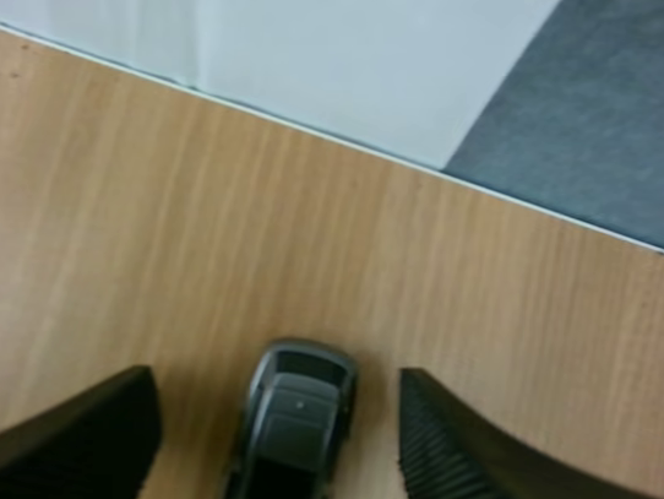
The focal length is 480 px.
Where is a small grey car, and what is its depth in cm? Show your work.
Position in the image: (286, 444)
Endpoints: (239, 438), (335, 463)
Apparent size = √((335 - 239)² + (463 - 438)²) = 99 px
Real size ≈ 2.3 cm
Distance from the camera = focal length · real size / apparent size = 480 · 2.3 / 99 = 11.2 cm
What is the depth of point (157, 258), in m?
0.127
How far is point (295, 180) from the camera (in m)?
0.136
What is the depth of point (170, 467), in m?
0.122
